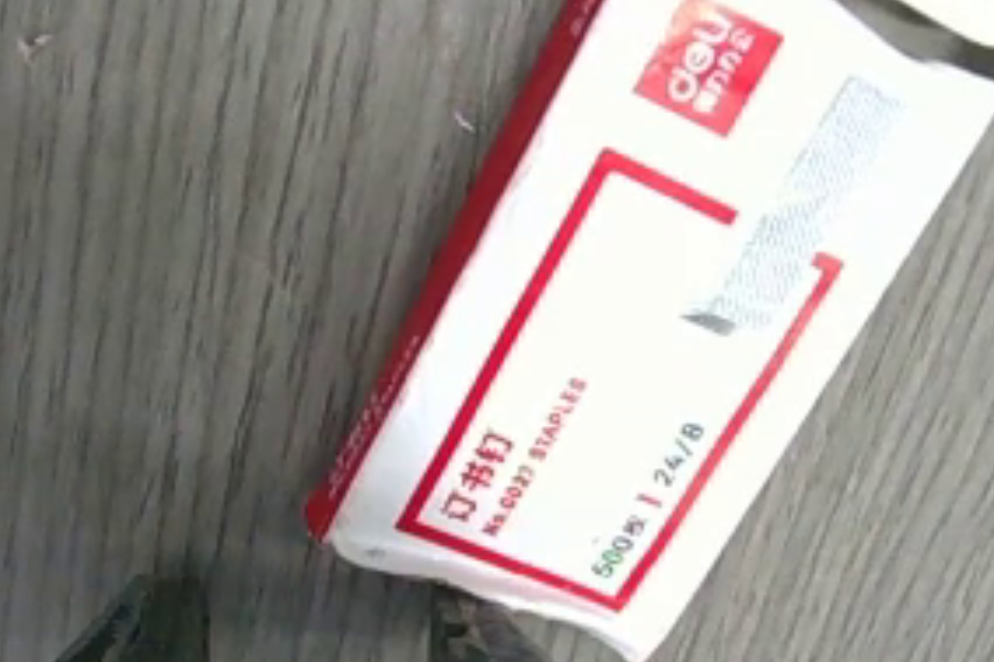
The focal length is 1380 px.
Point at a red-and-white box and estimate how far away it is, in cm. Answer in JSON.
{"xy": [761, 99], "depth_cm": 12.2}
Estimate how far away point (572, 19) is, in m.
0.119
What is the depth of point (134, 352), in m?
0.139
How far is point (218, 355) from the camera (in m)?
0.140
